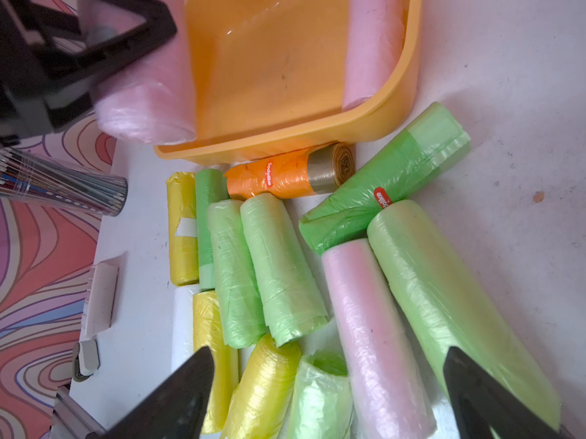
Query: As seen from the camera, a string stretched from the gripper to the light green roll @ (451, 313) would run in which direction, right or left?
Result: right
Query: Viewed upside down, would the pink plastic roll @ (392, 406) look higher in the photo than the light green roll @ (451, 313)?
Result: yes
Query: Judged from the camera's view, is the sentence 'the pink plastic roll @ (392, 406) is not on the gripper's right' false or true?
Result: false
